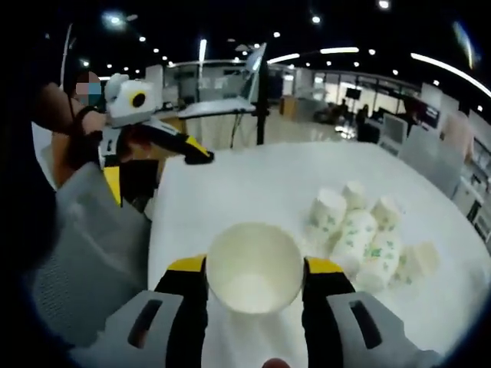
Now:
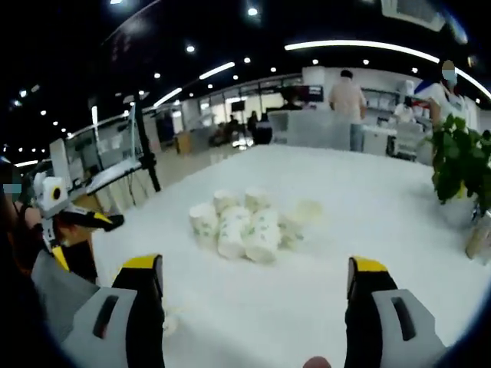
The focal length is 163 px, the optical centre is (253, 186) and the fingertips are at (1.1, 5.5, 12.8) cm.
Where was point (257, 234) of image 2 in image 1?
[380, 259]
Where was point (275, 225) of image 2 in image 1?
[397, 257]
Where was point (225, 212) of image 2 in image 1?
[353, 214]
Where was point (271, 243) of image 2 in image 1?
[388, 276]
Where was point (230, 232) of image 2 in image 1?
[356, 244]
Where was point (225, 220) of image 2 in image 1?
[352, 224]
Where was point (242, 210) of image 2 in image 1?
[371, 221]
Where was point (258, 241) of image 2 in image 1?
[378, 268]
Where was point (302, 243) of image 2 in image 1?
[408, 288]
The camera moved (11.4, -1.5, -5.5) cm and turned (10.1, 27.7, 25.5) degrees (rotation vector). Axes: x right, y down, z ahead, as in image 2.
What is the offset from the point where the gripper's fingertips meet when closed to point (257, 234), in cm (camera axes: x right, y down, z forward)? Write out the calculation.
In image 1: (380, 259)
Lens distortion: too large to triangulate
Depth ≈ 26.9 cm
Right of the camera ≈ 0.7 cm
Down from the camera ≈ 8.1 cm
From the fingertips = (right, down, depth) - fingertips = (0.7, 8.1, 26.9) - (1.1, 5.5, 12.8) = (-0.4, 2.6, 14.1) cm
Between the fingers? no
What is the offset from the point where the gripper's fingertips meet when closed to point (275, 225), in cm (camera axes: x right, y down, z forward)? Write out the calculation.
In image 1: (397, 257)
Lens distortion: too large to triangulate
Depth ≈ 28.0 cm
Right of the camera ≈ 3.8 cm
Down from the camera ≈ 6.9 cm
From the fingertips = (right, down, depth) - fingertips = (3.8, 6.9, 28.0) - (1.1, 5.5, 12.8) = (2.7, 1.4, 15.2) cm
Between the fingers? no
